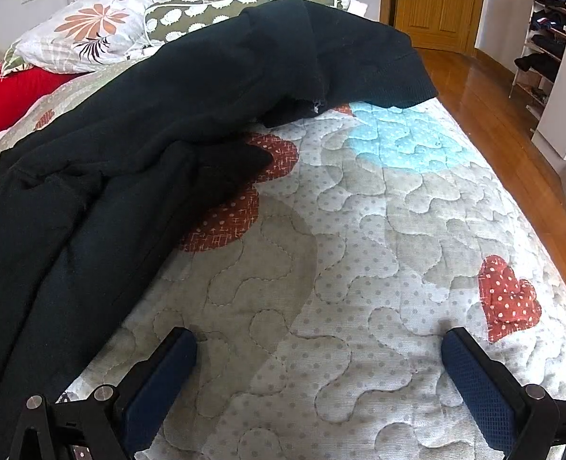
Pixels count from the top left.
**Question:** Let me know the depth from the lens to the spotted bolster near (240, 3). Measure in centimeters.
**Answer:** 43.3 cm

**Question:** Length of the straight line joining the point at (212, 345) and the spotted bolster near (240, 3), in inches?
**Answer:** 22.8 in

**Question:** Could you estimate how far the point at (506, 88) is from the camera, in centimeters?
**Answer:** 152.5 cm

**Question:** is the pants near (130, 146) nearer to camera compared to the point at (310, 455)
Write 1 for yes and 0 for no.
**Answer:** 0

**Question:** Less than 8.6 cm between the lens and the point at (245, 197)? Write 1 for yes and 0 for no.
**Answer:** 0

